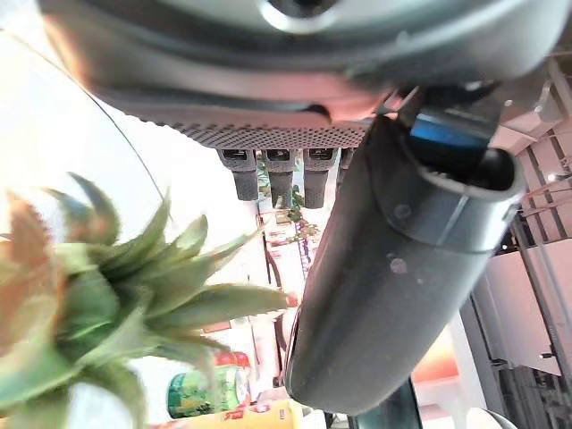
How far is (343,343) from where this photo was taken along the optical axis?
68 millimetres

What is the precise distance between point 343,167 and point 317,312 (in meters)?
0.086

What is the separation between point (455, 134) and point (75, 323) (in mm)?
138

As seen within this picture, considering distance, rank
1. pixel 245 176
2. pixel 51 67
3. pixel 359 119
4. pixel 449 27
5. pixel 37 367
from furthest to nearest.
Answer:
pixel 51 67, pixel 245 176, pixel 37 367, pixel 359 119, pixel 449 27

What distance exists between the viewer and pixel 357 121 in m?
0.069

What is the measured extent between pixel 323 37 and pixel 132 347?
0.453 feet

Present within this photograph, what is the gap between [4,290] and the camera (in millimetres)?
96

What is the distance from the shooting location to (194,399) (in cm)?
36.0

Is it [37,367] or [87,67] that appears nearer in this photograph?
[87,67]

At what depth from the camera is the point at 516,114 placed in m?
0.061

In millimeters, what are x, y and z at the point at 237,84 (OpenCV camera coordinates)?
(-11, -26, 50)

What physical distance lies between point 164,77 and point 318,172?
0.100m

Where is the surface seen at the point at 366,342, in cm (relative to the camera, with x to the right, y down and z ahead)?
(1.7, 2.8, 6.6)

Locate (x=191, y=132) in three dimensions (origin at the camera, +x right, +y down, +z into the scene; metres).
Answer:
(-0.029, -0.026, 0.074)

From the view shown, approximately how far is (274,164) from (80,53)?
0.093 metres

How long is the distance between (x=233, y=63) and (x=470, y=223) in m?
0.050

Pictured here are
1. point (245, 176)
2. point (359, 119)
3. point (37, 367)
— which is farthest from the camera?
point (245, 176)

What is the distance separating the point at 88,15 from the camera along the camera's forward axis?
0.129 feet

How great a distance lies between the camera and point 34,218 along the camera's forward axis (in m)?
0.114

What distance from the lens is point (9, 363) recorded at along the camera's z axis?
8.6 centimetres

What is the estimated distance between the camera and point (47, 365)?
0.095 m

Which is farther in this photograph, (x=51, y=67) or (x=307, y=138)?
(x=51, y=67)

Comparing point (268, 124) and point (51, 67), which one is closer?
point (268, 124)
